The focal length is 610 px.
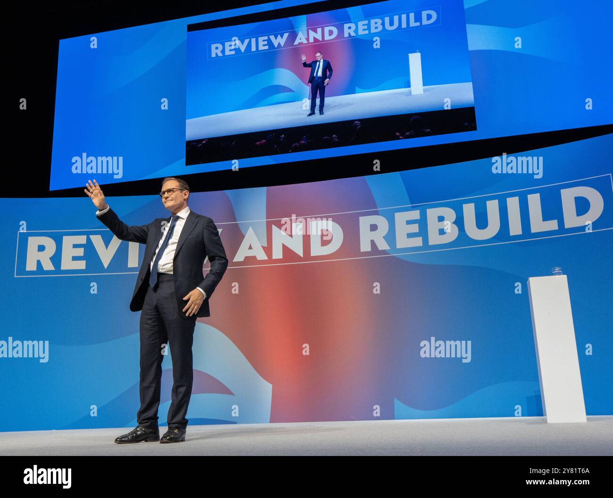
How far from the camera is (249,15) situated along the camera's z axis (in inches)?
208

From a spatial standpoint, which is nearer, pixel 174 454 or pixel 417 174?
pixel 174 454

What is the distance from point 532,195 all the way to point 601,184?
0.45 metres

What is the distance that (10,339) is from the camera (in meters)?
4.66

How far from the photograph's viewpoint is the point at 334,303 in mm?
4629

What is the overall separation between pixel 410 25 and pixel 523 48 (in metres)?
0.89

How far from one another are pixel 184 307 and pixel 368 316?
1711 millimetres

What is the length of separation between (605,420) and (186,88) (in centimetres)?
404

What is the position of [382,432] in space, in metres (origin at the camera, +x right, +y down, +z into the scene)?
(0.43, 1.04, 3.45)

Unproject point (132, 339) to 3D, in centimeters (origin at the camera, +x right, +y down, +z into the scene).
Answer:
(-134, 70, 470)

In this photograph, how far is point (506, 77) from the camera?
15.3ft

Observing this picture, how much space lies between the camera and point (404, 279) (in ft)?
14.9

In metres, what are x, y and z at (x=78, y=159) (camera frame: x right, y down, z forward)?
(-1.96, -0.77, 5.23)

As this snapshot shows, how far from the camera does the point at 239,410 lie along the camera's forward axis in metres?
4.57

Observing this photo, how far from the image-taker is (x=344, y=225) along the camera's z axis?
15.6 feet

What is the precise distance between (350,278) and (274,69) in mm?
1904

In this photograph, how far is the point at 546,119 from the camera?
4.55m

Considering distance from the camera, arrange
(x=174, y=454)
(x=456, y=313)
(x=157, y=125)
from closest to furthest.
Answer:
(x=174, y=454) → (x=456, y=313) → (x=157, y=125)

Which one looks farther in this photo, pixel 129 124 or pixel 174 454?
pixel 129 124

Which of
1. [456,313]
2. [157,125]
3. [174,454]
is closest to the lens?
[174,454]

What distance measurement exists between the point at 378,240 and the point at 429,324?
743mm

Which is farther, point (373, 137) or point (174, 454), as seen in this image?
point (373, 137)

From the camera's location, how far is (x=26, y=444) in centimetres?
338
